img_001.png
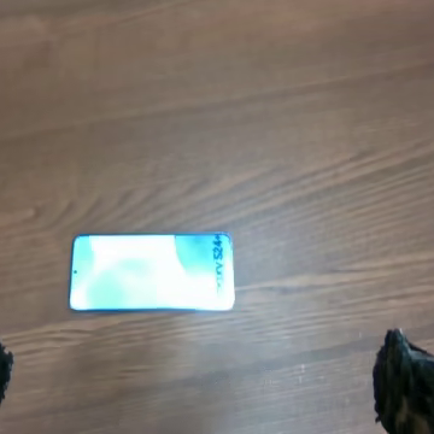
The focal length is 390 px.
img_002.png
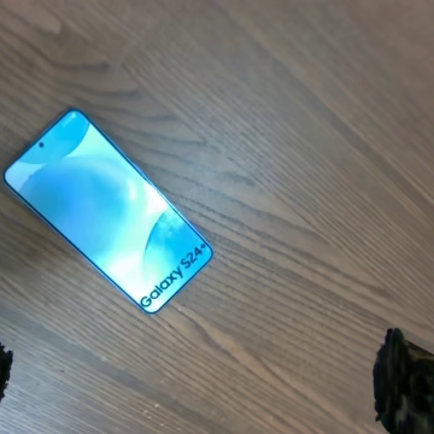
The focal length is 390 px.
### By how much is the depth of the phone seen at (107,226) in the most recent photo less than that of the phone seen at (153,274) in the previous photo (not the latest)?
8.6 cm

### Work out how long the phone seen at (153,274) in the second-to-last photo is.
16.0 cm

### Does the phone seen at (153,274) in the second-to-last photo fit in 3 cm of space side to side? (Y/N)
N

